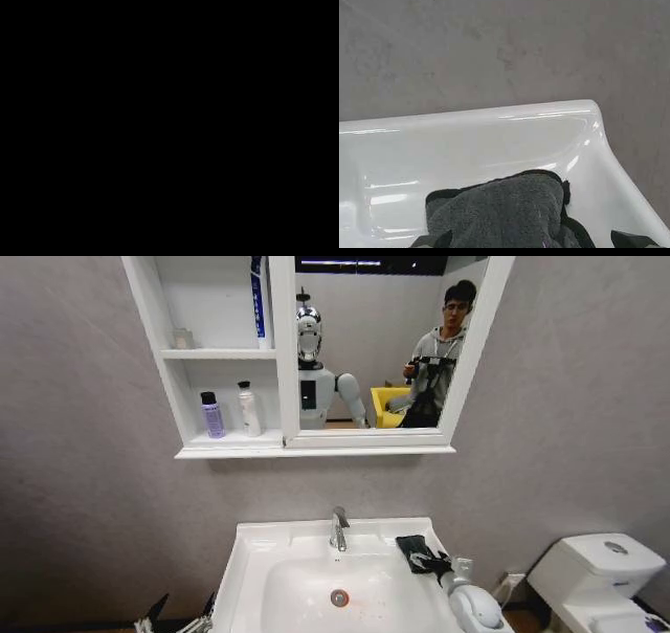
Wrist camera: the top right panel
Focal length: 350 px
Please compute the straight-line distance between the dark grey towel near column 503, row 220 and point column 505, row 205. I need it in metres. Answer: about 0.014 metres
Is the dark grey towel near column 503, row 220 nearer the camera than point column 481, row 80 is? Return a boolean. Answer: true
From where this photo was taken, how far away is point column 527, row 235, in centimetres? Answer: about 20.1 centimetres
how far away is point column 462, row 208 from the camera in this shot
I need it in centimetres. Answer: about 23.6 centimetres
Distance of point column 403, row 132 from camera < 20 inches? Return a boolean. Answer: true
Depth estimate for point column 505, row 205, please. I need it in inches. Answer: about 8.9 inches
